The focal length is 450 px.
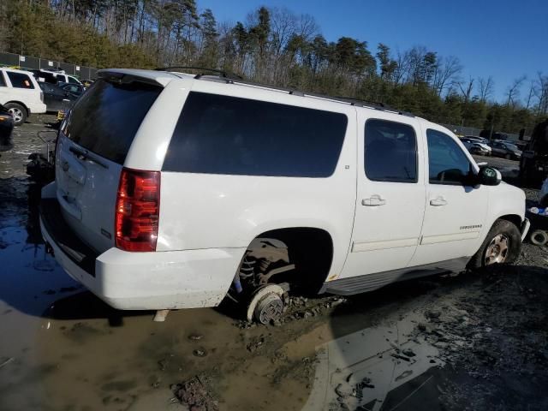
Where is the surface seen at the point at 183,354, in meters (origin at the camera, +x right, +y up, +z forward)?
(-0.67, -1.10, 3.32)

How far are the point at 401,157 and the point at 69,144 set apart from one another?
280 centimetres

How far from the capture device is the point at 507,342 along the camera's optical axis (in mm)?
4023

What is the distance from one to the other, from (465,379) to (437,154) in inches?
83.1

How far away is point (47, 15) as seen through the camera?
4612 cm

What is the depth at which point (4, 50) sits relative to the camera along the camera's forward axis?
42062 mm

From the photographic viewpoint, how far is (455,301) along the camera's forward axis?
482 cm

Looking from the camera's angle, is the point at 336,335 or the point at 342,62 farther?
the point at 342,62

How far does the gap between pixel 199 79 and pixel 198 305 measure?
5.16 feet

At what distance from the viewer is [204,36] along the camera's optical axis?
66.2m

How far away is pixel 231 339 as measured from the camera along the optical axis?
3.57 m

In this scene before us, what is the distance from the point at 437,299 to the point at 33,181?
19.9ft

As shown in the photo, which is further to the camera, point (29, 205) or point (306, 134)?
point (29, 205)

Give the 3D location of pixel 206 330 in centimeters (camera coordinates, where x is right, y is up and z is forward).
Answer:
(-55, -103, 367)

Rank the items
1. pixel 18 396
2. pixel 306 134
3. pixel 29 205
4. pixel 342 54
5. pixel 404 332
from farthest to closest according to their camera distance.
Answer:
pixel 342 54 → pixel 29 205 → pixel 404 332 → pixel 306 134 → pixel 18 396

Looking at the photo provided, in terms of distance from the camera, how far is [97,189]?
2.97 metres

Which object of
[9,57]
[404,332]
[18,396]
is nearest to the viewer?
[18,396]

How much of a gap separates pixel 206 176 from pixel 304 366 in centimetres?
158

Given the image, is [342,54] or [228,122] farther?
[342,54]

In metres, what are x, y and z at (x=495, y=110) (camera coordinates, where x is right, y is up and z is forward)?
(33.76, 14.56, 68.38)

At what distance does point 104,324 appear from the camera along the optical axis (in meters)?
3.62

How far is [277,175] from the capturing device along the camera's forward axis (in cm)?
321

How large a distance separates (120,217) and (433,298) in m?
3.55
